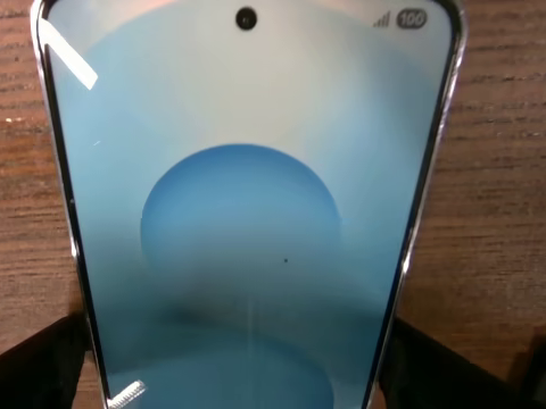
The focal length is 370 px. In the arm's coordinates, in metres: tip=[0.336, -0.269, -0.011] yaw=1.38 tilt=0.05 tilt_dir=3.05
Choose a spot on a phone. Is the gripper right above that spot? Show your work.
Phone: pixel (247, 113)
Spot straight below the gripper: (230, 335)
Error right in the image ≈ 0.003 m
Error up in the image ≈ 0.058 m
Image right, in the arm's axes = (cos(yaw), sin(yaw)) = (cos(1.38), sin(1.38)) = (0.190, 0.982)
Image up, in the arm's axes = (-sin(yaw), cos(yaw)) = (-0.982, 0.190)
Move = error right * image right + error up * image up = 0.003 * (0.190, 0.982) + 0.058 * (-0.982, 0.190) = (-0.056, 0.014) m
New position = tip + move = (0.336, -0.269) + (-0.056, 0.014) = (0.280, -0.255) m
Distance to move = sqrt((-0.056)^2 + 0.014^2) = 0.058 m
Lined up (within 0.02 m)? 0.058 >= 0.02, so no
